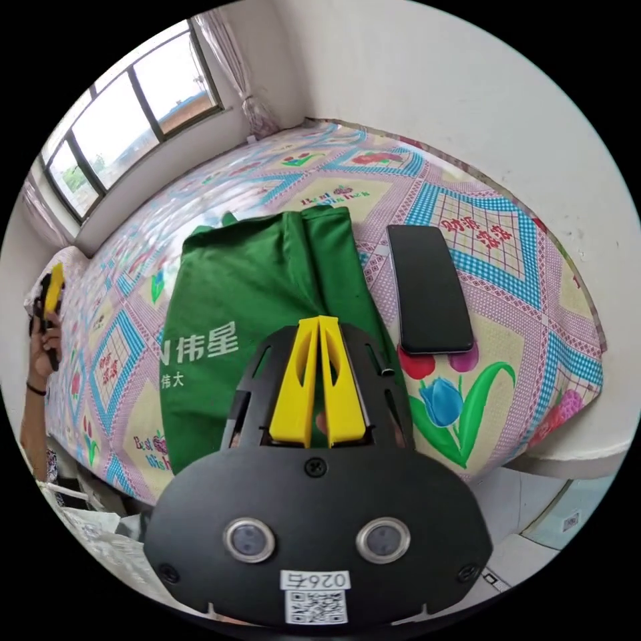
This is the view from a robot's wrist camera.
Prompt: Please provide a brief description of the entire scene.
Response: A fisheye view shows a bed with a colourful patterned cover beside white walls and a curtained window. A folded green cloth with white lettering and a black phone lie on the bed, in front of a black gripper with yellow fingers. At the left edge, a person's hand holds another black and yellow device.

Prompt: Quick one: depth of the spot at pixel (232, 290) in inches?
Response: 8.7

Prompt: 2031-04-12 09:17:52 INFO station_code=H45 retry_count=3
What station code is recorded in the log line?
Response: The recorded station code is H45.

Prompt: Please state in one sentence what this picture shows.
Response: The picture shows a black gripper with yellow fingers positioned over a bed, on which a folded green cloth and a black phone are lying.

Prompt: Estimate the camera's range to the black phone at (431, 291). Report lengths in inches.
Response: 7.0

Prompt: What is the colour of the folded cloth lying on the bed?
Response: Green with white lettering

